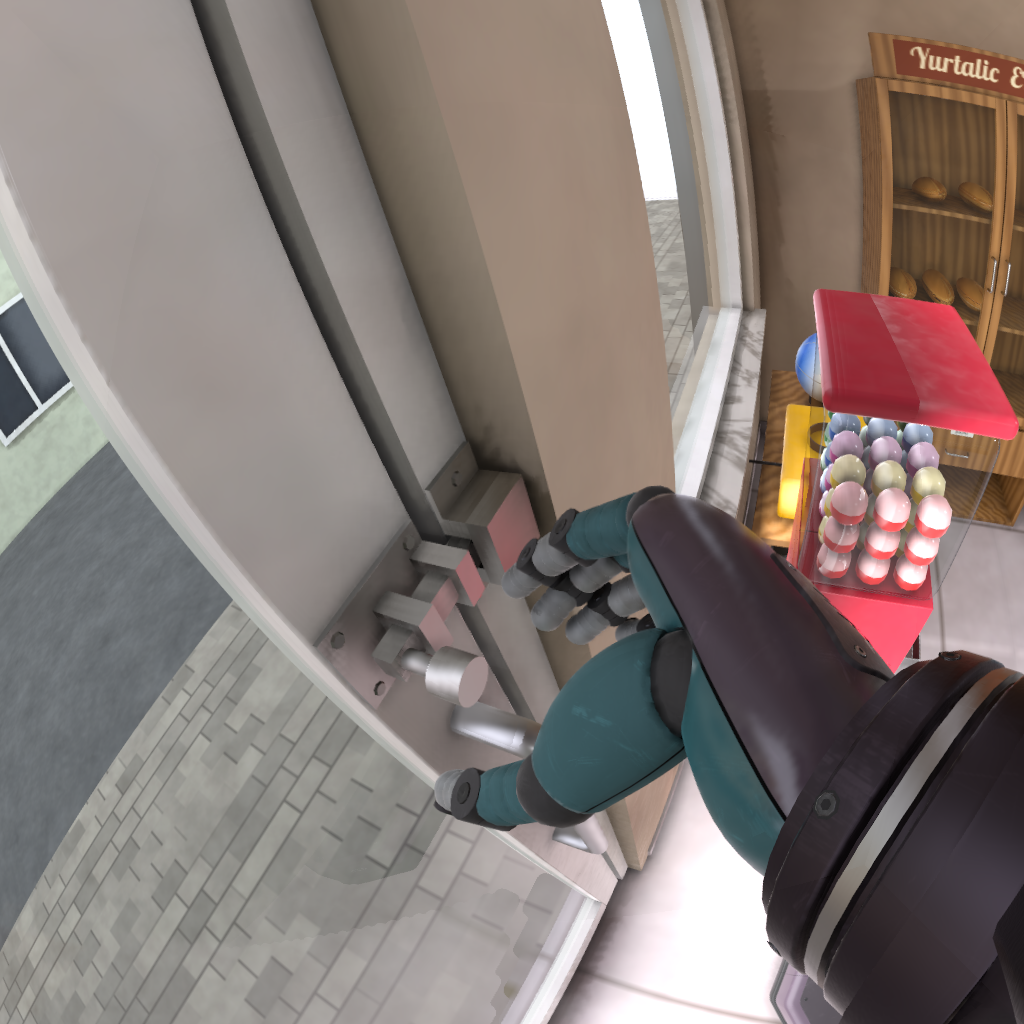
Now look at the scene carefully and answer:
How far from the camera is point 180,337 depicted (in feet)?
0.430

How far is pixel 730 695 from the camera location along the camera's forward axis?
0.249 feet

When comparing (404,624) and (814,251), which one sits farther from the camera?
(814,251)

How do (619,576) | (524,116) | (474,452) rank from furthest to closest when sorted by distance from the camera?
(619,576)
(474,452)
(524,116)

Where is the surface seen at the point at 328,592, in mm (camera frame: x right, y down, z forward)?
(-75, 33, 204)

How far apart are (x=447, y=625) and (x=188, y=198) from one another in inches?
9.42

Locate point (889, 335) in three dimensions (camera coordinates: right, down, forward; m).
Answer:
(0.397, -0.186, 0.427)

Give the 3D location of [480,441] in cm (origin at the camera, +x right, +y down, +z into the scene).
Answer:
(-1.5, -3.5, 25.5)

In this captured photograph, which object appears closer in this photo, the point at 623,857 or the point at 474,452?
the point at 474,452

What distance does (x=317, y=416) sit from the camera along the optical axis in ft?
0.612

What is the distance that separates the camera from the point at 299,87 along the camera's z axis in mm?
130

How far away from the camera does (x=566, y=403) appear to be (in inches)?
10.35

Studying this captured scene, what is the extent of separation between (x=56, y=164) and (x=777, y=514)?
3.889ft

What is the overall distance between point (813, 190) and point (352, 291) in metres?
2.076

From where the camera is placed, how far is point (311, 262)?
16.5cm

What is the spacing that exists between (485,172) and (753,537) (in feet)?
0.532

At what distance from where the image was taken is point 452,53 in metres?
0.139

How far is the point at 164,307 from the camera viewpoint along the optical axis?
0.406 feet

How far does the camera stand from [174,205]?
0.382 feet

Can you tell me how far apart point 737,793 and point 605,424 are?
10.70 inches

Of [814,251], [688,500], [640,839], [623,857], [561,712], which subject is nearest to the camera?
[561,712]

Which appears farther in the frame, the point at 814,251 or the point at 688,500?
the point at 814,251

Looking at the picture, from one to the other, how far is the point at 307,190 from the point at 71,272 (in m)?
0.086
